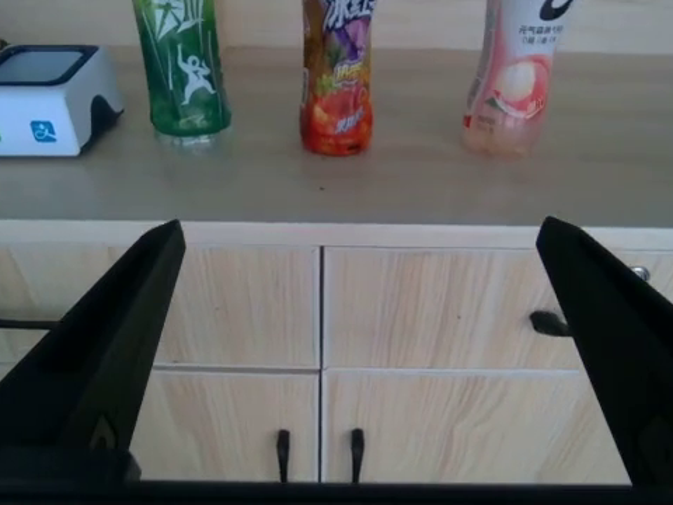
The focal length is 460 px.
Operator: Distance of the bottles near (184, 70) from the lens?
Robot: 30.1 centimeters
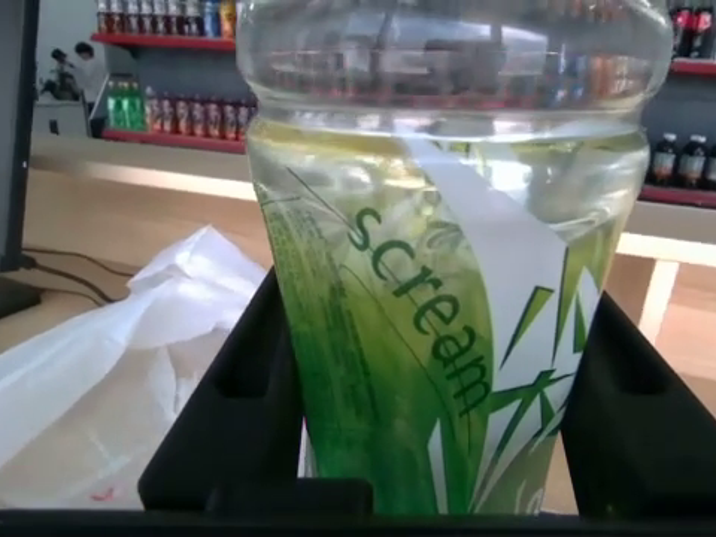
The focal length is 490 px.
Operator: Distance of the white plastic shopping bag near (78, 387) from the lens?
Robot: 36.8 centimeters
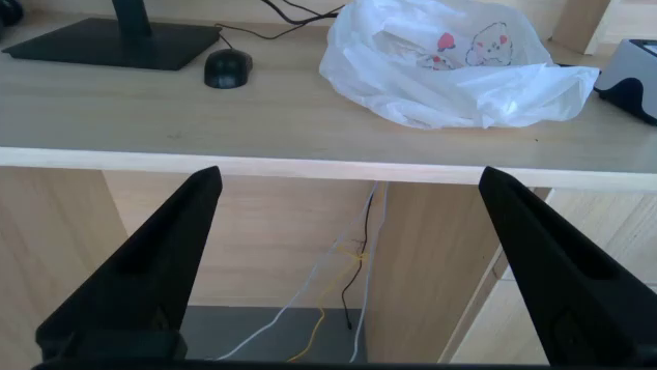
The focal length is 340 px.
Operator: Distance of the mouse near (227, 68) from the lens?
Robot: 39.5 centimeters
